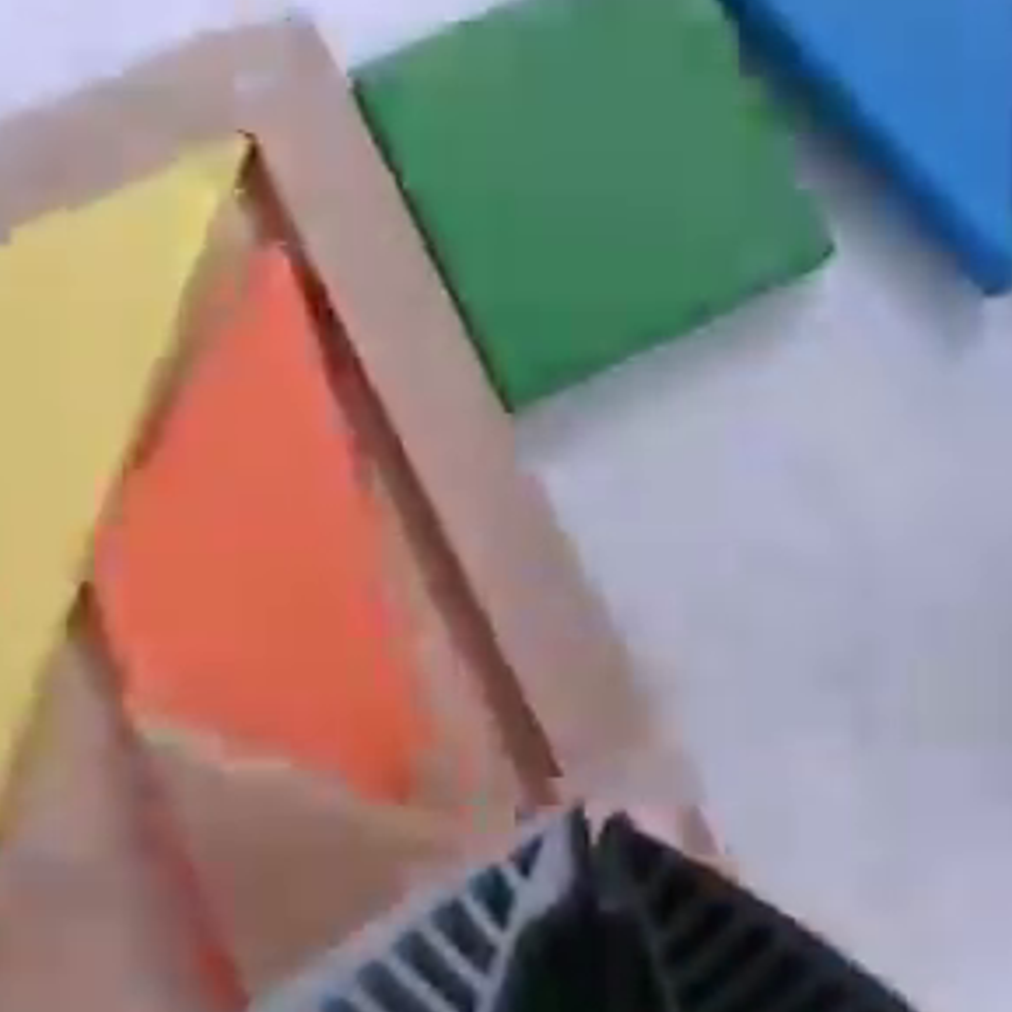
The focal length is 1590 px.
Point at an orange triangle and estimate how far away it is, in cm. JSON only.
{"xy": [250, 618], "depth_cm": 14.5}
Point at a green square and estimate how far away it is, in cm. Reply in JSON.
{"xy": [586, 145], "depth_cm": 14.6}
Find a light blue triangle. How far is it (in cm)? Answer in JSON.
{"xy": [898, 36], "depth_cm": 14.9}
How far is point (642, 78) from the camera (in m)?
0.146
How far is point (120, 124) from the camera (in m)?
0.143
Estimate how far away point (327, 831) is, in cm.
14.6
